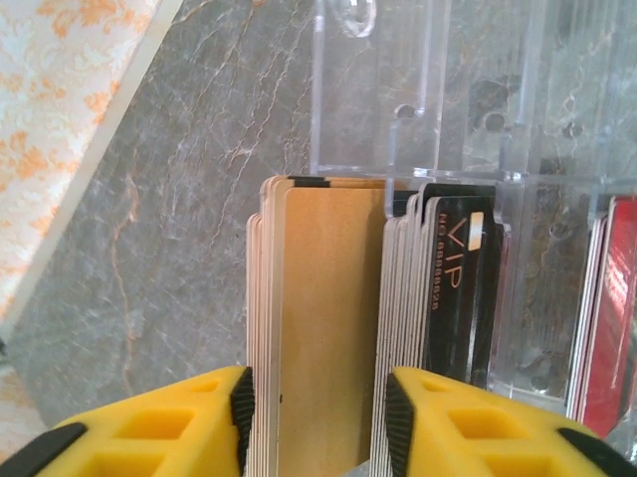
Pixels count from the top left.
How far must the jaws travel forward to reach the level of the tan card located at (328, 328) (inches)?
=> Roughly 0.5 in ahead of the tips.
